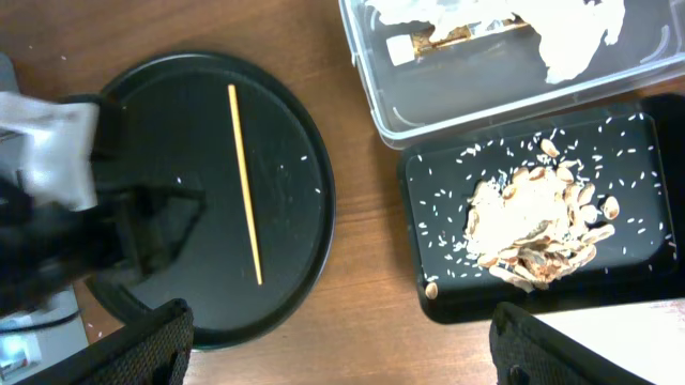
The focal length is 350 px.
**Question:** whats the distance gripper tips -> the black tray near [636, 274]
Use cm. A rough figure will do. Leave out the unit.
**Answer:** 40

